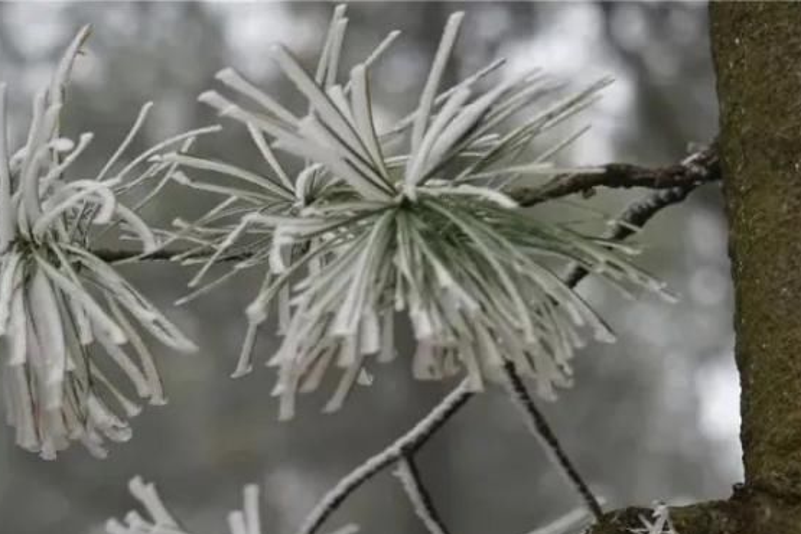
How far into the scene is the branch at 547,191, counting from the camera?
90.1 centimetres.
How far into the scene is the thin twig at 455,397, counting from the camera?
96.5 centimetres.
How far into the scene is the surface at 417,276, counting from the camera?
84.1 centimetres.
How far into the scene is the surface at 55,266, counting from the camera?
90.6 centimetres.
How far into the scene is the surface at 495,256, counting from the camera?
86.5 centimetres.
How far into the scene is the surface at 458,331, counting from the camera?
83.2 centimetres.
How long would a straight line from the branch at 547,191 to the thin twig at 455,397 be?
9.8 centimetres.
